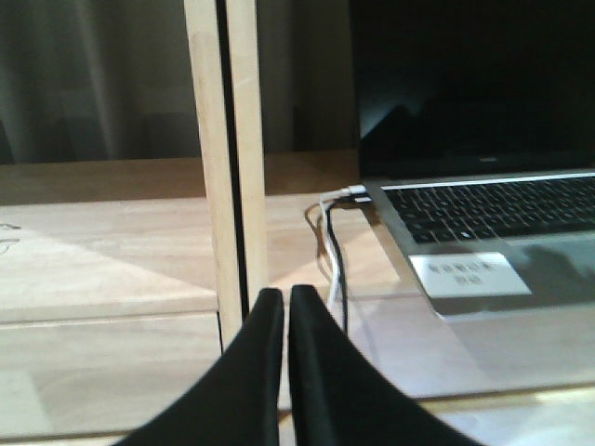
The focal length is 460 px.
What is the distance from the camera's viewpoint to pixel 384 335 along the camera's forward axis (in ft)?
1.33

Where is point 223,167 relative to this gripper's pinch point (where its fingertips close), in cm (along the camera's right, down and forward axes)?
(-4.5, -5.5, 19.9)

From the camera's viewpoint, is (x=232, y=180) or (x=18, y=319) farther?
(x=18, y=319)

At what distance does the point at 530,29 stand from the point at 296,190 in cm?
31.5

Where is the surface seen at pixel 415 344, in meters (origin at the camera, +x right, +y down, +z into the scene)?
(0.113, 0.126, 0.414)

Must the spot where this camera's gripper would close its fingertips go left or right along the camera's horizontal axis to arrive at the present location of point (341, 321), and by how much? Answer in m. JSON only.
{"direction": "right", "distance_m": 0.043}

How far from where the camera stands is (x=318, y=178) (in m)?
0.56

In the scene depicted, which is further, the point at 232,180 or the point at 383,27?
the point at 383,27

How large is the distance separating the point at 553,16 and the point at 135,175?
0.52m

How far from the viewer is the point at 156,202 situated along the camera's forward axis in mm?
509

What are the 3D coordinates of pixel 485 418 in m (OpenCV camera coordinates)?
(0.200, 0.218, 0.471)

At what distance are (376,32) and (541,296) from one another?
31.6 centimetres

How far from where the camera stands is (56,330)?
1.208 feet

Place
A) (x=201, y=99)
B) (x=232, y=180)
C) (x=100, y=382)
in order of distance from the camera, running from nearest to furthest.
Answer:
(x=201, y=99) < (x=232, y=180) < (x=100, y=382)

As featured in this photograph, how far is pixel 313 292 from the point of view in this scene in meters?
0.11

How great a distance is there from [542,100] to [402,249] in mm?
286

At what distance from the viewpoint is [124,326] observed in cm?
37.3

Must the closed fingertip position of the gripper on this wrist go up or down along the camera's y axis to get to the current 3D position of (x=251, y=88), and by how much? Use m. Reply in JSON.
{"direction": "up", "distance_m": 0.105}

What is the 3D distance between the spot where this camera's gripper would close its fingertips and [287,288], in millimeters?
258

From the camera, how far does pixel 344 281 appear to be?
0.38m

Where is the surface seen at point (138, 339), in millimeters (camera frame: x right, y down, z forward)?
(-123, 112, 380)

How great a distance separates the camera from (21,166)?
604mm

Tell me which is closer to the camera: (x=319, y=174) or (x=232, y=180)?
(x=232, y=180)

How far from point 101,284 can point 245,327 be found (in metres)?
0.32

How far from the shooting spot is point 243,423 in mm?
63

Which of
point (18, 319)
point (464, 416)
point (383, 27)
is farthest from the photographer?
point (383, 27)

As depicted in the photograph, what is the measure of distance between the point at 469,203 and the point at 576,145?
0.19 m
